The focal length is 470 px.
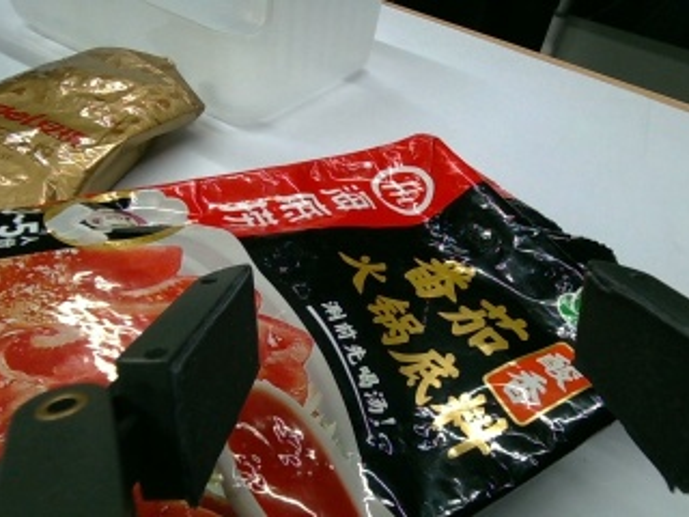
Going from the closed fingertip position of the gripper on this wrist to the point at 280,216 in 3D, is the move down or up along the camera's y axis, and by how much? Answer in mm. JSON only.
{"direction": "up", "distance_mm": 22}

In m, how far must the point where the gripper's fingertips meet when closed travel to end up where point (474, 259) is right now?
0.065

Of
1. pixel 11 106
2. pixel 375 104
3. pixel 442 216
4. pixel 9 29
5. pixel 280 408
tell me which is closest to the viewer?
pixel 280 408

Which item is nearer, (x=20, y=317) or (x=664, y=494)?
(x=20, y=317)

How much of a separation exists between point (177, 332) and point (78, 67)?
0.719 ft

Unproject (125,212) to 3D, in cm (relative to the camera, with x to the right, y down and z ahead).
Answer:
(-7.1, -1.5, 15.7)

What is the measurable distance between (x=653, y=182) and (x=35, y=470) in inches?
12.18

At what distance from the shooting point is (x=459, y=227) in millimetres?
178

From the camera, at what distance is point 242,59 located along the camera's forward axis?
0.758ft

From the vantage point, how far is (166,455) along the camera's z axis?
0.212 feet

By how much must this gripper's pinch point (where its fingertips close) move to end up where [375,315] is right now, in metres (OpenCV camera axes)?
(-0.007, 0.011, 0.032)

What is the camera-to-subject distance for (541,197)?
243 millimetres

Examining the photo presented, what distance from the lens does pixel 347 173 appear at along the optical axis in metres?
0.196

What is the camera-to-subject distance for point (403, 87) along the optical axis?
12.63 inches

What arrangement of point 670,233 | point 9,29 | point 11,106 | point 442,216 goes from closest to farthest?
point 442,216 < point 11,106 < point 670,233 < point 9,29

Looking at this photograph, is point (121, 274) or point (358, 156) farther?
point (358, 156)

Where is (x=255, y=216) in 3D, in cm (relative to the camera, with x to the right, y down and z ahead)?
(-3.1, -1.5, 16.9)

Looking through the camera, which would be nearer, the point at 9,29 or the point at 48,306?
the point at 48,306

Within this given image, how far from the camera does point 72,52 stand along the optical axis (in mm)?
316

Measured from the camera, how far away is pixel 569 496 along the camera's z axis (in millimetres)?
135

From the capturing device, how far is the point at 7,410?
0.099 meters

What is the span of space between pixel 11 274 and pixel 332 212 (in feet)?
0.321

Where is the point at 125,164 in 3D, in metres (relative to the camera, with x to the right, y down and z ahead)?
(-0.098, -0.042, 0.218)

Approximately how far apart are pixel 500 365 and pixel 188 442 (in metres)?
0.095

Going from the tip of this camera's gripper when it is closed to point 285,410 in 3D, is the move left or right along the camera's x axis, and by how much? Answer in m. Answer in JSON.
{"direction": "left", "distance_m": 0.031}

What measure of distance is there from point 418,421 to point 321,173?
4.28 inches

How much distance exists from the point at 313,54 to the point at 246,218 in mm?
143
